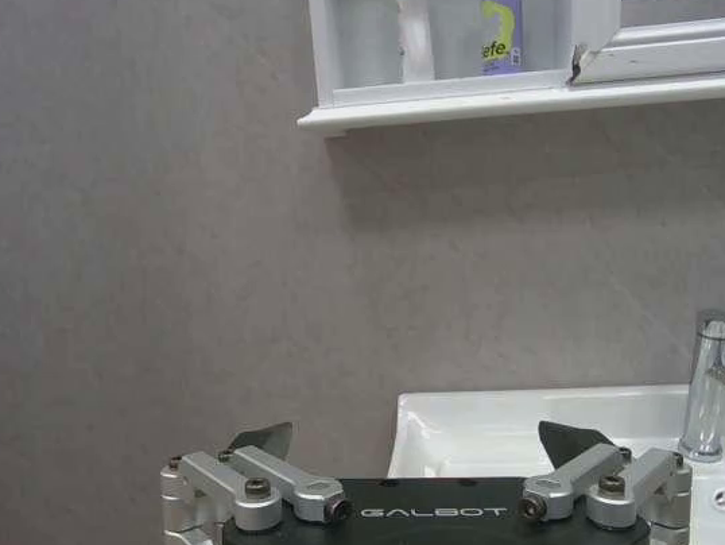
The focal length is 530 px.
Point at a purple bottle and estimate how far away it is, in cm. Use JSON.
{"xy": [501, 54], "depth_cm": 58.4}
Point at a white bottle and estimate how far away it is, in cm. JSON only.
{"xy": [411, 6], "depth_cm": 59.4}
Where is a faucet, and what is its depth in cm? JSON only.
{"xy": [712, 383], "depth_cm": 64.6}
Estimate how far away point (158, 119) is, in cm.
72.9
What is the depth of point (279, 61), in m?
0.69
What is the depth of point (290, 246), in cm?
75.2
